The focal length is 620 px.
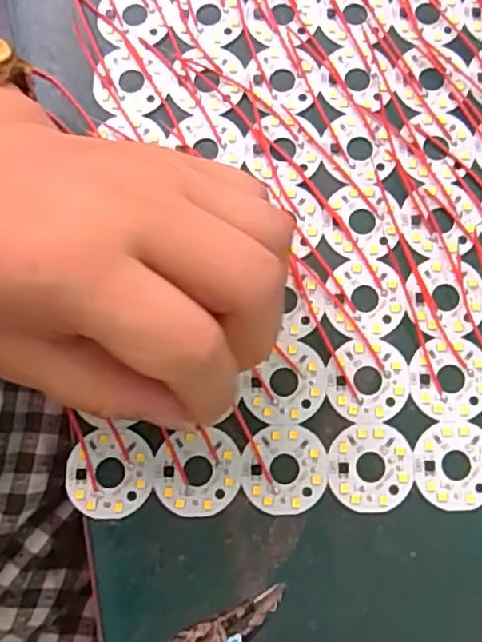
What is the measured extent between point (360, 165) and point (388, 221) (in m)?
0.026

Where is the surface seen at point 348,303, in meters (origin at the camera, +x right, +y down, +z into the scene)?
(0.042, -0.007, 0.229)

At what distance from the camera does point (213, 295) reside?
0.169m

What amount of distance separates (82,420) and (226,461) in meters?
0.054

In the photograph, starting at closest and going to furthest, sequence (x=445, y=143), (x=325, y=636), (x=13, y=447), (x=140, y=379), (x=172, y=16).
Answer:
(x=140, y=379) < (x=325, y=636) < (x=445, y=143) < (x=172, y=16) < (x=13, y=447)

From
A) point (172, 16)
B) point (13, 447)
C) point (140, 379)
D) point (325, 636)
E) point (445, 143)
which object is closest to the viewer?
point (140, 379)

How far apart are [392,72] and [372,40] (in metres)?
0.017

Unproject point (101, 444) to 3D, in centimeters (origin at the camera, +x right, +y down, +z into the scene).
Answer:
(-4.8, 4.4, 23.2)

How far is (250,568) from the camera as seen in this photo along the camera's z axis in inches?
8.62

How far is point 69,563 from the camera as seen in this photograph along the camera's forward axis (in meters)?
0.358

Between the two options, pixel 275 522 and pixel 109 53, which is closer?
pixel 275 522

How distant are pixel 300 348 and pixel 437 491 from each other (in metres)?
0.071

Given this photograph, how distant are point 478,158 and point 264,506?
156 mm

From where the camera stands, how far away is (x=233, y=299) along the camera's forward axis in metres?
0.169

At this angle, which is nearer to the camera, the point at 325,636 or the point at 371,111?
the point at 325,636

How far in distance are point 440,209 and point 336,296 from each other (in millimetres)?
54

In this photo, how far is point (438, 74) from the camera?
24.1 cm

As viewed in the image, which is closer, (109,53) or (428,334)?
(428,334)

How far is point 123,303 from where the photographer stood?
0.159 metres

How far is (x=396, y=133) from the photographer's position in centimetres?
23.8

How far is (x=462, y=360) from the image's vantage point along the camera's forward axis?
221mm

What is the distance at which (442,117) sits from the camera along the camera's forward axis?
0.784ft

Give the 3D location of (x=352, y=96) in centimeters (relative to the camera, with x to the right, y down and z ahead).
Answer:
(4.6, -9.2, 24.3)
